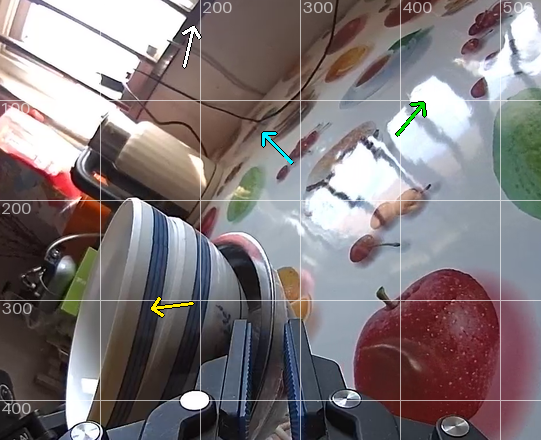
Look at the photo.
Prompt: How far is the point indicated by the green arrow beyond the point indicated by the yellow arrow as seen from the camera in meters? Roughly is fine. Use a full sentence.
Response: Depth-wise, the point indicated by the green arrow exceeds the point indicated by the yellow arrow by 0.14 meters.

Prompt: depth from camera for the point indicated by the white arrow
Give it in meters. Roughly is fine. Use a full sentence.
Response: The z-distance from the camera to the point indicated by the white arrow is 0.62 meters.

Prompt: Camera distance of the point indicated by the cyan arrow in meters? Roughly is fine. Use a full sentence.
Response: The range from the camera to the point indicated by the cyan arrow is 0.55 meters.

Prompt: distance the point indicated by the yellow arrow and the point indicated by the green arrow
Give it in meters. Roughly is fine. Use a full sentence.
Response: Measured point to point, the point indicated by the yellow arrow and the point indicated by the green arrow are 0.24 meters apart.

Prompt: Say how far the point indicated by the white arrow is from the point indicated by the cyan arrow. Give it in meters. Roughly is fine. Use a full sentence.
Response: The actual distance between the point indicated by the white arrow and the point indicated by the cyan arrow is close to 0.29 meters.

